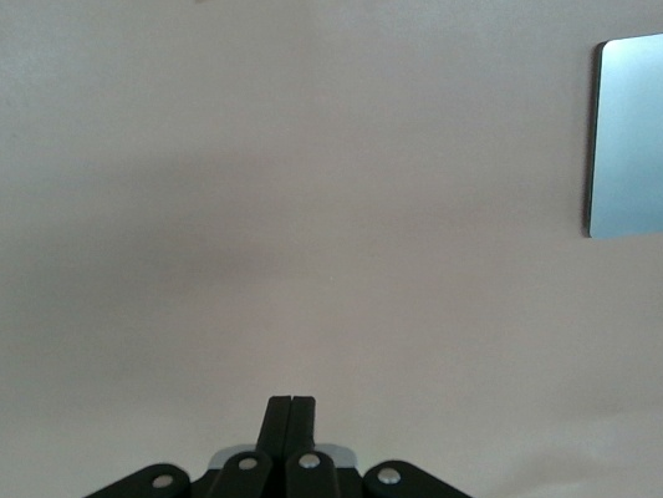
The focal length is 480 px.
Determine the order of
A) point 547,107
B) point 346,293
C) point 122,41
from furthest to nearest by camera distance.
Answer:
point 346,293 > point 547,107 > point 122,41

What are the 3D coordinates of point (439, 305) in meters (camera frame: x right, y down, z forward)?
(0.129, 0.068, 0.580)

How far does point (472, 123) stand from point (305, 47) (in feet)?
0.62

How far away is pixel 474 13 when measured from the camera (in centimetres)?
46.5

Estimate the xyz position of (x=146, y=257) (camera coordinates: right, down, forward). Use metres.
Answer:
(-0.211, 0.009, 0.544)

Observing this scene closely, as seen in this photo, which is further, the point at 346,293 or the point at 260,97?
the point at 346,293

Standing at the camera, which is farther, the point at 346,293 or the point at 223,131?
the point at 346,293

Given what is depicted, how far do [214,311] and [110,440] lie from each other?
0.809 ft

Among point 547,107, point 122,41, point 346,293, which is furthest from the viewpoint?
point 346,293

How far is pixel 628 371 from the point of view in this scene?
2.053 feet

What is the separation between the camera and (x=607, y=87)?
0.49 m

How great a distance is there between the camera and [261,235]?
0.54 m

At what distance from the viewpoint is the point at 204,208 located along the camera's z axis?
0.53 metres

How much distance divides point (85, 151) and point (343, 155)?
10.73 inches

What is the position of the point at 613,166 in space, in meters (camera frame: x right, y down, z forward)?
(0.304, -0.089, 0.520)

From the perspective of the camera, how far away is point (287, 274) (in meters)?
0.56

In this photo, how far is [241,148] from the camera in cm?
50.4

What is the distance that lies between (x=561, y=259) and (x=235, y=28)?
1.439 ft

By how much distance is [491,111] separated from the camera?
500 millimetres

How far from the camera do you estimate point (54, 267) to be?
544 millimetres

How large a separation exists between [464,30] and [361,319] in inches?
13.12

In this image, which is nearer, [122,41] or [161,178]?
[122,41]

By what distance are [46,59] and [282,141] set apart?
246 millimetres
